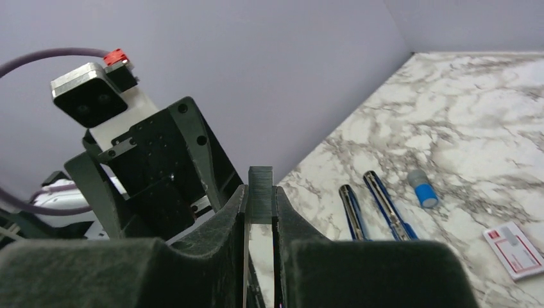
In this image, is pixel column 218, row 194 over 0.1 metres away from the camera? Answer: Yes.
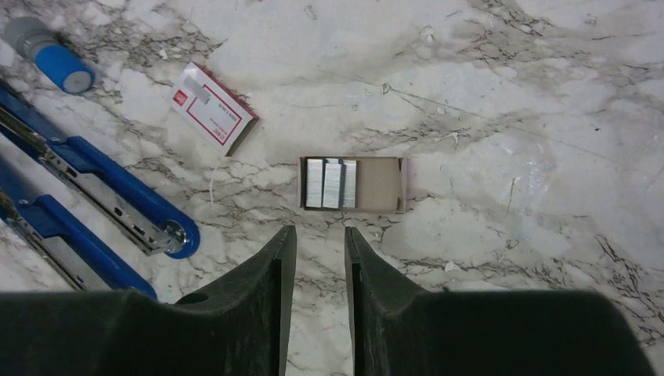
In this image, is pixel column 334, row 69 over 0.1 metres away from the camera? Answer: Yes.
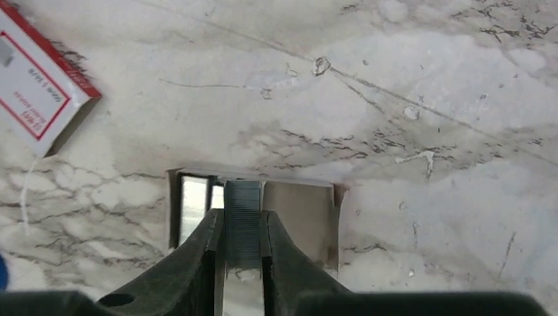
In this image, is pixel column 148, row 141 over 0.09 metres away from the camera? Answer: Yes.
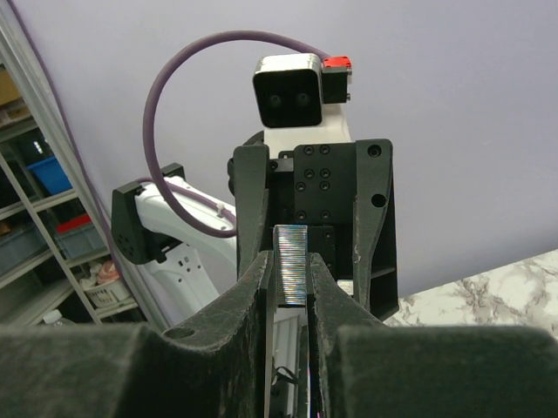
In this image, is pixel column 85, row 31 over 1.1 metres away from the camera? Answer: No.
